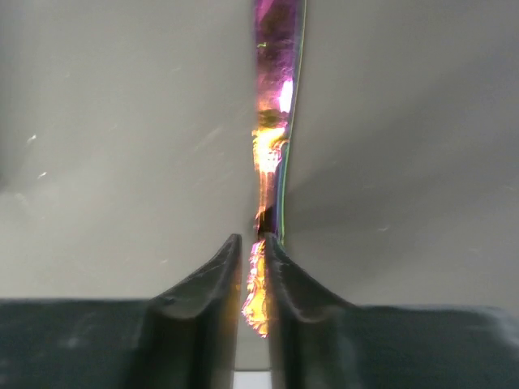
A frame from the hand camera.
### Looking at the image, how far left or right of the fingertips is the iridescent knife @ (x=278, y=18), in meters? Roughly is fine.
Right: 0.01 m

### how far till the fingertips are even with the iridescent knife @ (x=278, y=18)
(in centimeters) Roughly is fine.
5 cm

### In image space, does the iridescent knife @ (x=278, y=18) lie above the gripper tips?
Yes

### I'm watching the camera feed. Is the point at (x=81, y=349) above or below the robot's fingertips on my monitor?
Below

